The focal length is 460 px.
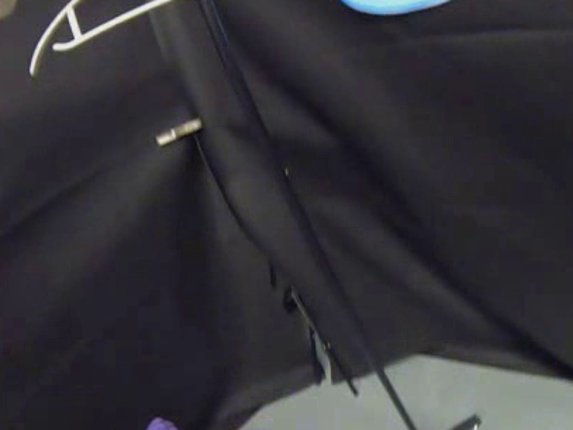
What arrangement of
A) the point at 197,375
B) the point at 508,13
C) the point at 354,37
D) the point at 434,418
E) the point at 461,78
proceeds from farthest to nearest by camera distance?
the point at 197,375 → the point at 434,418 → the point at 354,37 → the point at 461,78 → the point at 508,13

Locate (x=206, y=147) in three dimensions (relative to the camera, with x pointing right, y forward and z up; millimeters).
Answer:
(-202, 1082, 191)

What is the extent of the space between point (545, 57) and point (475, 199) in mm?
305

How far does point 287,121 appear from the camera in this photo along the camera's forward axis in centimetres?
96.2

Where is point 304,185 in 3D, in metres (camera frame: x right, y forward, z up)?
(0.038, 1.026, 0.075)

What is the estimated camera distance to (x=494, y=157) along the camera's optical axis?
0.66 m

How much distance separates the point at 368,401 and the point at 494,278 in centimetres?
61.5

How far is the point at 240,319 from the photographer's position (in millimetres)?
1234

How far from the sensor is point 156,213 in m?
1.08

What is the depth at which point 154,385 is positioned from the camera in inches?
47.08

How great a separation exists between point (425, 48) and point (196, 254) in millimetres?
757

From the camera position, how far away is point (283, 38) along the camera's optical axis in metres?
0.85

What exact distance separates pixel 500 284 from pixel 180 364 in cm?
90.7

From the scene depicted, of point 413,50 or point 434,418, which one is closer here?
point 413,50

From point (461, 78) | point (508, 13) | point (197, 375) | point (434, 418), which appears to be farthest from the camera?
point (197, 375)

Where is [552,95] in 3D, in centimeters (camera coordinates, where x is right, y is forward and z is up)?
(34.0, 53.7, 21.4)

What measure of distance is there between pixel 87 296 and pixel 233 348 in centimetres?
46.3

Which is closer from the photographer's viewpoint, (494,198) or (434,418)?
(494,198)

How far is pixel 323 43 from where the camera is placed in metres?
0.82

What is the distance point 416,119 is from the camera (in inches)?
29.62

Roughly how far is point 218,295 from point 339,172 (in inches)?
19.65

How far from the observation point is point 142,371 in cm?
117.2

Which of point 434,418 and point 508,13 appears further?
point 434,418
